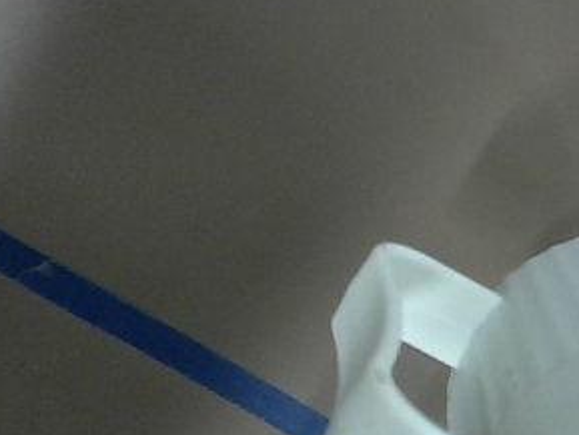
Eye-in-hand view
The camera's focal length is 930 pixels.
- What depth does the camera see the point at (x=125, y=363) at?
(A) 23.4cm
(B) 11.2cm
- A
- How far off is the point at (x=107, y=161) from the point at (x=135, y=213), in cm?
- 1.4cm
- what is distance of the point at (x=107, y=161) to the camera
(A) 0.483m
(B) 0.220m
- B
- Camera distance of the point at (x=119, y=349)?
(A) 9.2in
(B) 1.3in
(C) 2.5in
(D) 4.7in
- A
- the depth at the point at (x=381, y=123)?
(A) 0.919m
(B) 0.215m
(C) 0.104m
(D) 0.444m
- B
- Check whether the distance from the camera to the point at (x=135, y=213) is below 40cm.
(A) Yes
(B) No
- A
